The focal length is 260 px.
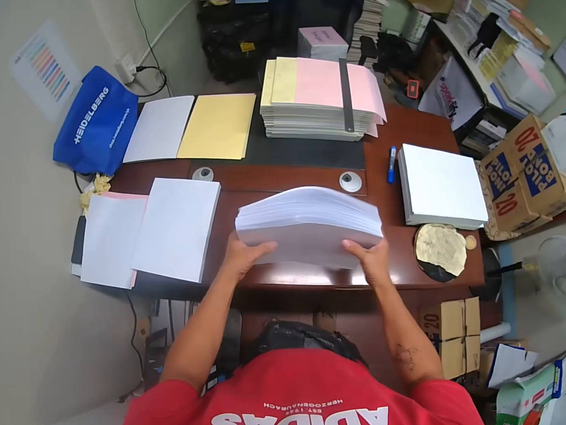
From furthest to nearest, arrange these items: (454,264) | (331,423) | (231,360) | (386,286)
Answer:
(231,360), (454,264), (386,286), (331,423)

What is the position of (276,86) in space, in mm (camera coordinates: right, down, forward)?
(-23, -356, 655)

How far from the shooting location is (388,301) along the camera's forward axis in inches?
17.22

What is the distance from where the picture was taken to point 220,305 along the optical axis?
0.44 metres

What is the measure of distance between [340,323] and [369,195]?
2.798 ft

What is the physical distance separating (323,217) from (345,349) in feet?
0.97

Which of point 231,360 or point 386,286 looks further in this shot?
point 231,360

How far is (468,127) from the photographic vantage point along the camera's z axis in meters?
1.25

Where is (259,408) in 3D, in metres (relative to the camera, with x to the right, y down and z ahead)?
(-0.030, 0.216, 0.222)

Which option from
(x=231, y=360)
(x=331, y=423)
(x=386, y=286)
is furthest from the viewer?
(x=231, y=360)

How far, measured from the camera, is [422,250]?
25.29 inches

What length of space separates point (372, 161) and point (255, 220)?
475 millimetres

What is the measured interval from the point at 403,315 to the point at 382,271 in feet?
0.32

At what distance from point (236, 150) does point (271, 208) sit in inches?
14.22

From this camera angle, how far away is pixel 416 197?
23.68 inches

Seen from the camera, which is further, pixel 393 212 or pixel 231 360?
pixel 231 360

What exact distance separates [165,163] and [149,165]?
5.9 centimetres

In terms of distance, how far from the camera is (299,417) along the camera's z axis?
0.20 metres

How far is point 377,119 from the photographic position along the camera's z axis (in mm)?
670

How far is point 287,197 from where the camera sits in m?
0.47

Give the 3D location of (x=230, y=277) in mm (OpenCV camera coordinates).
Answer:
(-102, 124, 473)

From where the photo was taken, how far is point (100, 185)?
0.70 m
